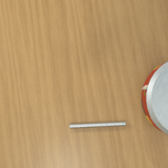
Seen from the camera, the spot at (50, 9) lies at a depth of 10.5 inches.
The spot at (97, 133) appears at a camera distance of 10.1 inches.
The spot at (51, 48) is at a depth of 10.4 inches.
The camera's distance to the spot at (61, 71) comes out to 10.4 inches.
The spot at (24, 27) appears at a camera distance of 10.5 inches.
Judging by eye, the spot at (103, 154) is 10.1 inches from the camera.
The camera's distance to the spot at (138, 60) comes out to 10.2 inches.
